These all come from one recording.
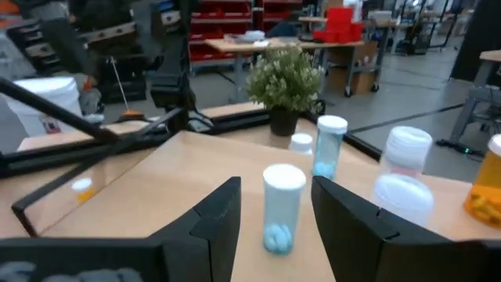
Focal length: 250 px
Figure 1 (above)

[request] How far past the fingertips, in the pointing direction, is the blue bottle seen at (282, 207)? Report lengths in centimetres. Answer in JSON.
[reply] {"estimate_cm": 3.8}
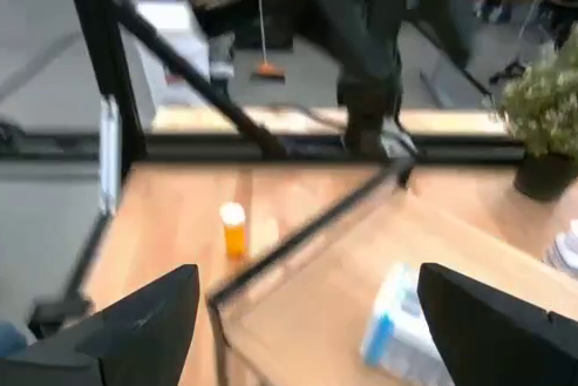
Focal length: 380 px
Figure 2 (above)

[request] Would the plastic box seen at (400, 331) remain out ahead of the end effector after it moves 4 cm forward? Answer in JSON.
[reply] {"estimate": true}
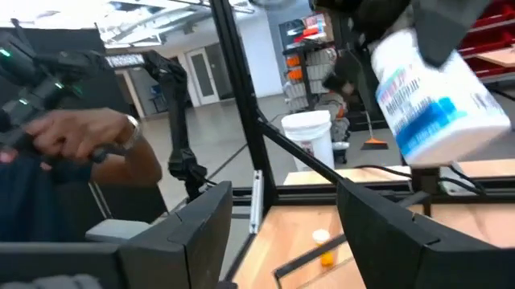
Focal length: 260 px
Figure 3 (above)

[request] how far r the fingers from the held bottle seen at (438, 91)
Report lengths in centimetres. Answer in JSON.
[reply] {"estimate_cm": 10.7}
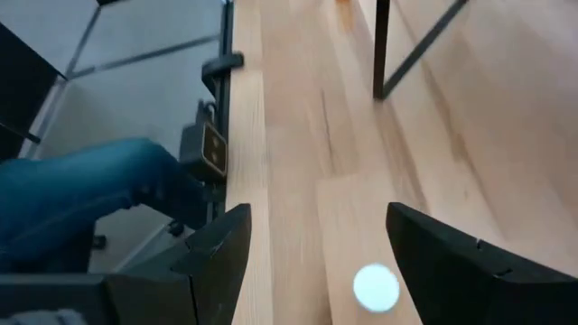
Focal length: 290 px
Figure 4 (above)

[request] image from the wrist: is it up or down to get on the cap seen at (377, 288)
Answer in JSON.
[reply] {"estimate": "down"}
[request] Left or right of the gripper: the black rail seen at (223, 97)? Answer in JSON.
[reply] {"estimate": "left"}
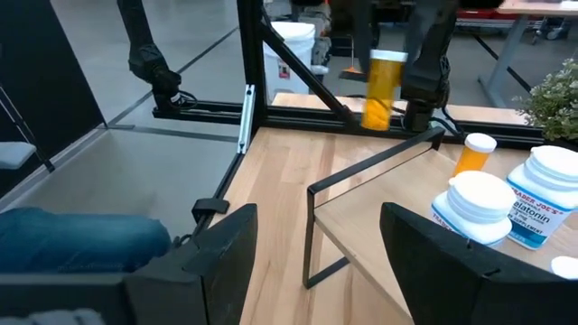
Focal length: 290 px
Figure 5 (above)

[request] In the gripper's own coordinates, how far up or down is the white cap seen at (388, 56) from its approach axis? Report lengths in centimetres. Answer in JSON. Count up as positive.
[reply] {"up_cm": 5.5}
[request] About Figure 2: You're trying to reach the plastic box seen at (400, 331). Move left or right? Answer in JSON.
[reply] {"estimate": "right"}
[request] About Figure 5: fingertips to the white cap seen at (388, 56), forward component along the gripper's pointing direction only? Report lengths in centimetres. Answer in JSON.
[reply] {"estimate_cm": 13.9}
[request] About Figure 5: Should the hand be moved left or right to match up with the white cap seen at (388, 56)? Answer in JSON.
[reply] {"estimate": "right"}
